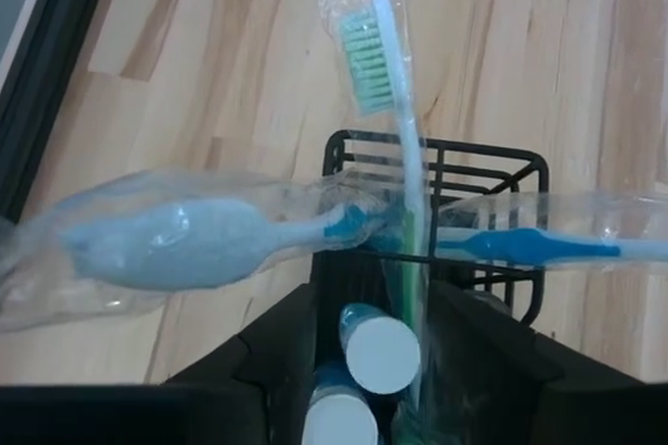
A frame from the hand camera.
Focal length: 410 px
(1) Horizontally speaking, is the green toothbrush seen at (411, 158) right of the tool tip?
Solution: Yes.
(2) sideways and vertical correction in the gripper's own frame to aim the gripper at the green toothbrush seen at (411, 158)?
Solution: Right: 13 millimetres, up: 30 millimetres.
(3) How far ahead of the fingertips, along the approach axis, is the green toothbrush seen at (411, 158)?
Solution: Approx. 33 millimetres.
